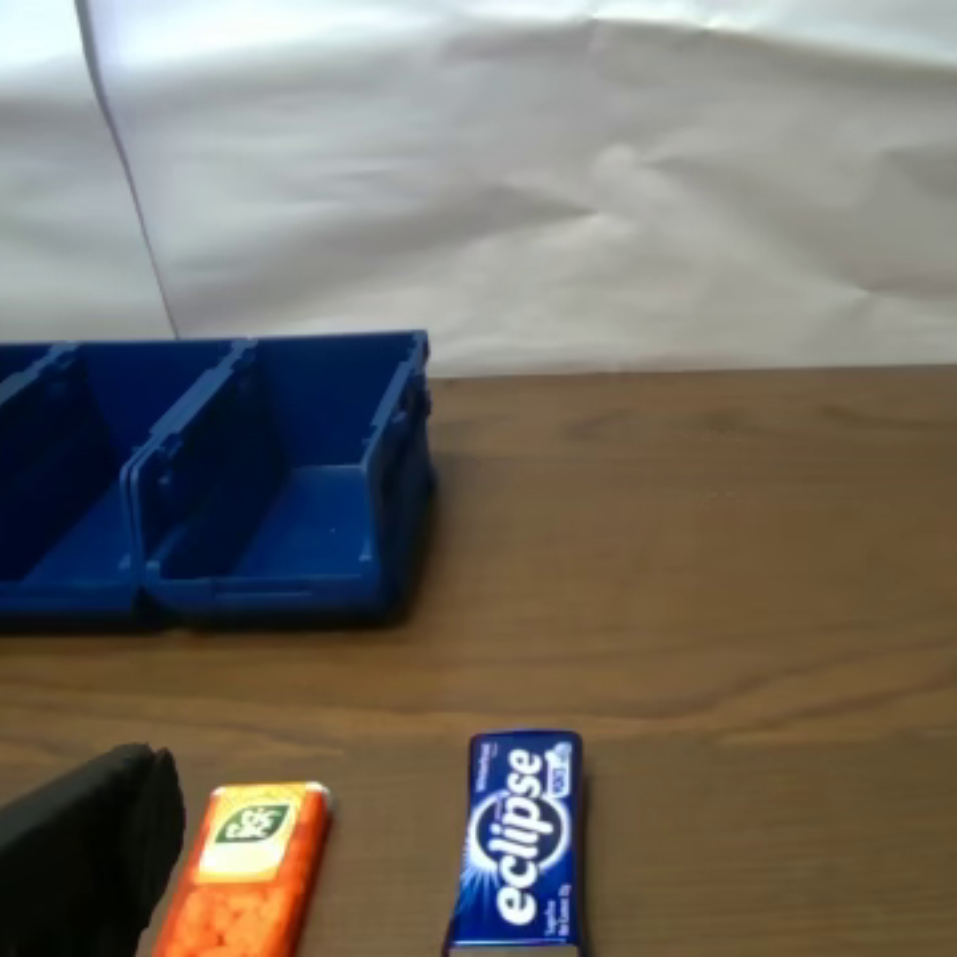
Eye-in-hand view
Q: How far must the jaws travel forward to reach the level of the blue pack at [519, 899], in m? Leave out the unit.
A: 0.086
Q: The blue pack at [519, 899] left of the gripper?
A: Yep.
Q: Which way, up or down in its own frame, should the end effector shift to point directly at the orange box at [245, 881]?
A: down
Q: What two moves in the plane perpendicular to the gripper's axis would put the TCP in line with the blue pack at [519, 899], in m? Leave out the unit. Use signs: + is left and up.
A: (0.023, -0.144)
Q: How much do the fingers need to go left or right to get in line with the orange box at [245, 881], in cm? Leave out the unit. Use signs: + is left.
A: 10.5
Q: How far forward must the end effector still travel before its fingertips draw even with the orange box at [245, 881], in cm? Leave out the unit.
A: 9.6
